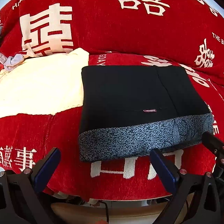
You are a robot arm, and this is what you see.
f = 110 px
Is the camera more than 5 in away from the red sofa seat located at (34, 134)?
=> Yes
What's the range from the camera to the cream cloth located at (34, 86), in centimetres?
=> Maybe 28.3 cm.
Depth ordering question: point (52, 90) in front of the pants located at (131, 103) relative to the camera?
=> No
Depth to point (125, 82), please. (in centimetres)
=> The camera is 19.3 cm from point (125, 82).
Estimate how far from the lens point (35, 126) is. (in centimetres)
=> I'd estimate 20.2 cm.
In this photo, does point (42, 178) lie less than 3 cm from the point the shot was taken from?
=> No
